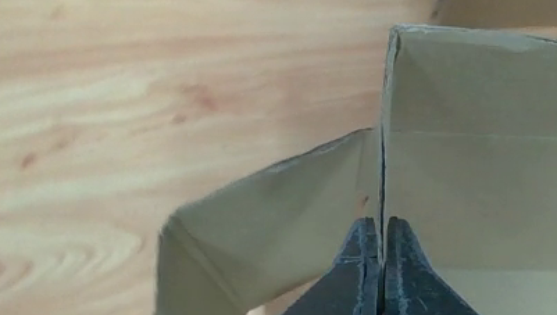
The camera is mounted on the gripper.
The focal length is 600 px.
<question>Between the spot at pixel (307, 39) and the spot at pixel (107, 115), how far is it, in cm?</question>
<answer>13.8</answer>
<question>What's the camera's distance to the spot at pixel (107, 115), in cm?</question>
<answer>40.9</answer>
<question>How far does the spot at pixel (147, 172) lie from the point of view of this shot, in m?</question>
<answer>0.399</answer>
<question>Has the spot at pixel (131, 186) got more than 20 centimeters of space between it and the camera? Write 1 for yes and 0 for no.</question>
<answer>1</answer>
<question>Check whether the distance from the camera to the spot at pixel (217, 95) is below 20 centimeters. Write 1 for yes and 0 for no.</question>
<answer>0</answer>
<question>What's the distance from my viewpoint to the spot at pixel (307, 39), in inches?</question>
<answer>16.1</answer>
